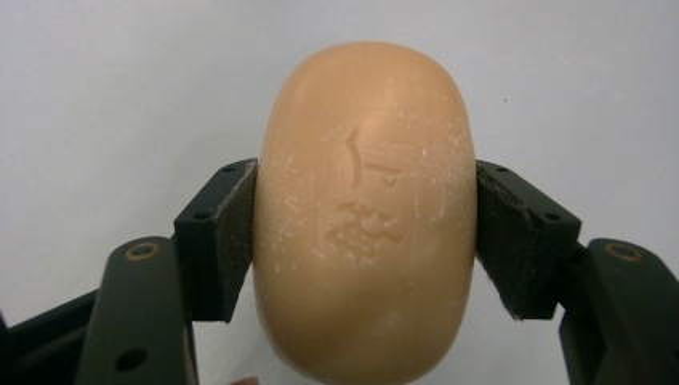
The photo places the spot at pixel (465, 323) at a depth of one hundred fifty-four millimetres.
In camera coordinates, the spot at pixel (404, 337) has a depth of eighty-one millimetres.
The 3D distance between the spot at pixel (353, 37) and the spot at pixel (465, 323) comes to one hundred forty-nine millimetres.
